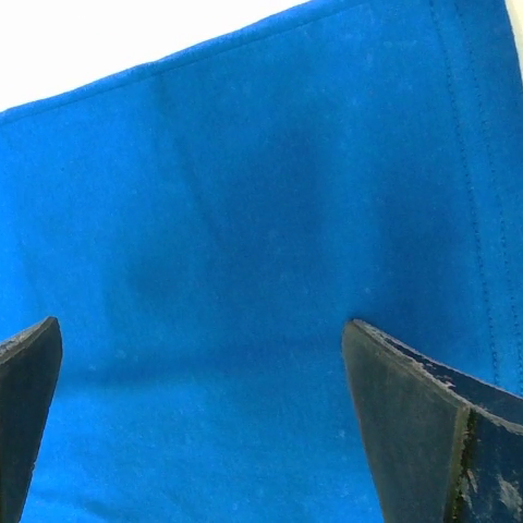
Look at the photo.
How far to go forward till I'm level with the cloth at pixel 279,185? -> 4.0 cm.
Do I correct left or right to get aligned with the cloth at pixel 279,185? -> Right.
